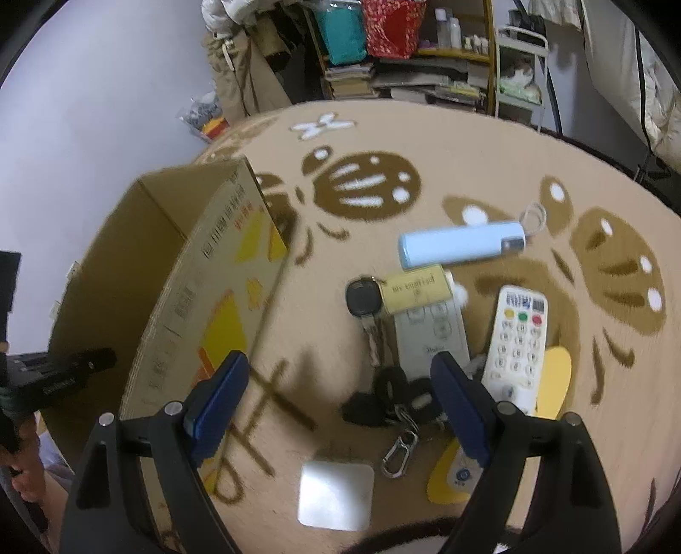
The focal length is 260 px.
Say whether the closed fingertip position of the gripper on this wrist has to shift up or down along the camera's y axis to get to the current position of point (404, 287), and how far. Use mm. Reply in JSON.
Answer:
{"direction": "up", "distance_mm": 34}

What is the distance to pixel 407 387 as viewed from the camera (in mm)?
147

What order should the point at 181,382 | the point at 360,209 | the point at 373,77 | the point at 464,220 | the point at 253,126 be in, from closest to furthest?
the point at 181,382
the point at 464,220
the point at 360,209
the point at 253,126
the point at 373,77

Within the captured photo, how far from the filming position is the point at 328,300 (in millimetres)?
207

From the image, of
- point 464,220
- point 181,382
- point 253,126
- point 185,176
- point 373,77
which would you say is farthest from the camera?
point 373,77

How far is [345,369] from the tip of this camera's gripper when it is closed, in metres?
0.054

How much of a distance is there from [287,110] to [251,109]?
66.5 centimetres

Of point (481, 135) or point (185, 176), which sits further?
point (481, 135)

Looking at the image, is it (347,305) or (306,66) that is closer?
(347,305)

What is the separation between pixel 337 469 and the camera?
0.424ft

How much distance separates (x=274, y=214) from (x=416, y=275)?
0.166 m

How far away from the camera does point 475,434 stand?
6.3cm

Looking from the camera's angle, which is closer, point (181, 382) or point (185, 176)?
point (181, 382)

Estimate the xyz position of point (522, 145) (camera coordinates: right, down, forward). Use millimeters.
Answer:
(251, -189, 257)

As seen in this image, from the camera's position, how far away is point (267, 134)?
1.277 ft

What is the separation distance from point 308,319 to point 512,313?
152 mm

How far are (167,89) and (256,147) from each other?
0.978 m

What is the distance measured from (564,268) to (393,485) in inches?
8.69

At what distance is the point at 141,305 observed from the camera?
0.214m

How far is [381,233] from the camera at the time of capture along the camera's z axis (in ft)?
0.739

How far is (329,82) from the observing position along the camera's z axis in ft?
2.825

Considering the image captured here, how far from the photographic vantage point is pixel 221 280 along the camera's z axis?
0.495 ft

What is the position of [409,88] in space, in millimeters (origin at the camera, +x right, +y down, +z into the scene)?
(274, -764, 790)

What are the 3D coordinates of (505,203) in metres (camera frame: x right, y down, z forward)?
(0.164, -0.079, 0.213)

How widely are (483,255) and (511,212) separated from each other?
7.6cm

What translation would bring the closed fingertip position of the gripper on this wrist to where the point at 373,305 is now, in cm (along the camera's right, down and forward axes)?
(2.3, -2.1, 5.7)

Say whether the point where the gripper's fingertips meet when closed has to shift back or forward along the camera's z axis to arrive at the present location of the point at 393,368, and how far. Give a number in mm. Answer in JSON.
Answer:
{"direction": "forward", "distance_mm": 31}
